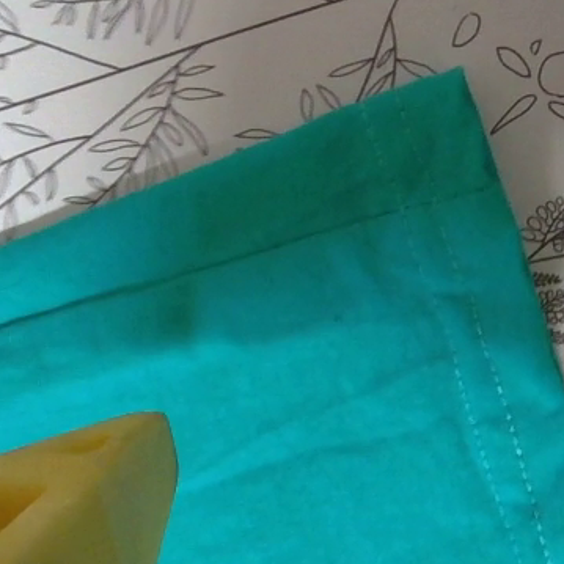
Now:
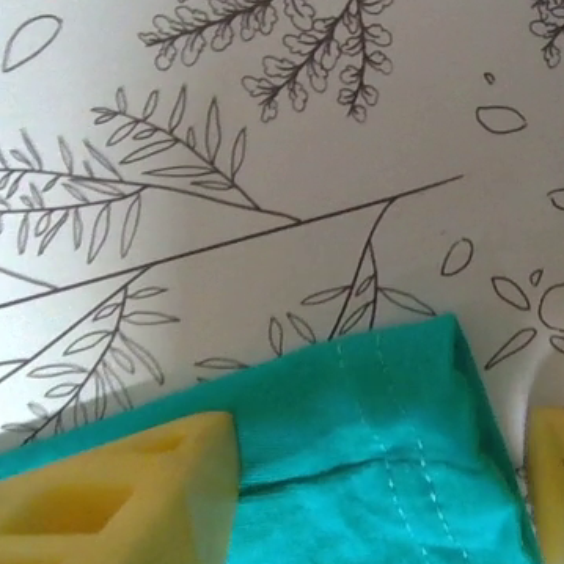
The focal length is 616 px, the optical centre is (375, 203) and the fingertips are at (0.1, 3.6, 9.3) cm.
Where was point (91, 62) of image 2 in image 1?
out of view
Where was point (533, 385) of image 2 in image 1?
[533, 147]
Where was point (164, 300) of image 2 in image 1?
[210, 77]
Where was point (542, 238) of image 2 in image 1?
[541, 10]
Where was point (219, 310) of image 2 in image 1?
[257, 84]
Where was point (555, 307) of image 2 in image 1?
[553, 74]
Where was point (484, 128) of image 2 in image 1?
out of view
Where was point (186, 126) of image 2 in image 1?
out of view
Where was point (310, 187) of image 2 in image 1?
out of view
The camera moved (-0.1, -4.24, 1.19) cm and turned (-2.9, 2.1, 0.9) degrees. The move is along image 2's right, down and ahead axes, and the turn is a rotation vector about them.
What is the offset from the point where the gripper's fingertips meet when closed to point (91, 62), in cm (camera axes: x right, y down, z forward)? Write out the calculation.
In image 1: out of view, so can't triangulate
Depth by eye ≈ 8.9 cm
Right of the camera = (x - centre x) * depth / focal length = (91 - 375) * 8.9 / 616 = -4.1 cm
Down from the camera = (y - centre y) * depth / focal length = (62 - 203) * 8.9 / 616 = -2.0 cm
Offset = (right, down, depth) - fingertips = (-4.1, -2.0, 8.9) - (0.1, 3.6, 9.3) = (-4.2, -5.6, -0.4) cm
If I closed now, would that point be between the fingertips? no
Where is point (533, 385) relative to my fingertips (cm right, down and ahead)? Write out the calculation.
In image 1: (533, 147)
Lens distortion: small
With the camera's turn undone = (533, 147) rotated by (2.9, -2.1, -0.9) degrees = (509, 114)
Shift in y = 114 - 385 = -271 px
Pixels from centre = 114 - 203 = -89 px
Depth = (focal length * move down - pixels from centre * move ahead) / shift = (616 * (-4.24) - (-89) * 1.19) / (-271) = (-2611.84 - (-105.91)) / (-271) = -2505.93 / (-271) = 9.2 cm
Right of the camera = (x - centre x) * depth / focal length = (533 - 375) * 9.2 / 616 = 2.4 cm
Down from the camera = (y - centre y) * depth / focal length = (385 - 203) * 9.2 / 616 = 2.7 cm
Offset = (right, down, depth) - fingertips = (2.4, 2.7, 9.2) - (0.1, 3.6, 9.3) = (2.3, -0.9, -0.1) cm
If I closed now, would that point be between the fingertips? maybe
